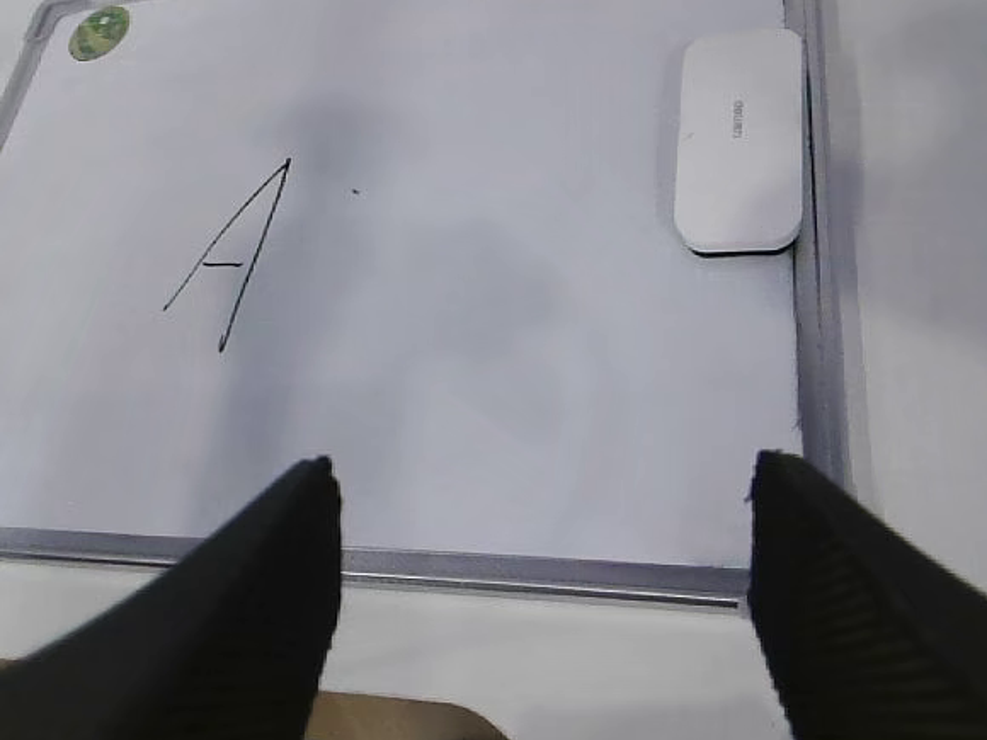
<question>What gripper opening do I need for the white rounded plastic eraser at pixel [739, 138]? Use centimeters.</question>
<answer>6.1cm</answer>
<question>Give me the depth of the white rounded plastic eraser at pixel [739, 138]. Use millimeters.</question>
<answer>425mm</answer>
